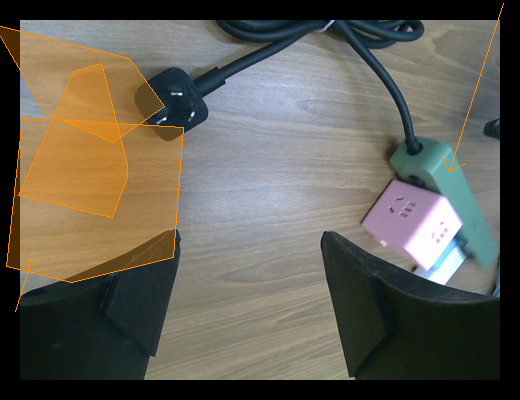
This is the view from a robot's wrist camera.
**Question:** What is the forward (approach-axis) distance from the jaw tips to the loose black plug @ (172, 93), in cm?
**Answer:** 6.9

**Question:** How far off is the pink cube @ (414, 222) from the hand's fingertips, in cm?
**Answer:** 18.8

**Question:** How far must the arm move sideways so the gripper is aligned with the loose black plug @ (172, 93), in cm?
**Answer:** left: 4.4

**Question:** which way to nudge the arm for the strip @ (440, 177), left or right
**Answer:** right

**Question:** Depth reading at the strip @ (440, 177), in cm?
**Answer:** 25.6

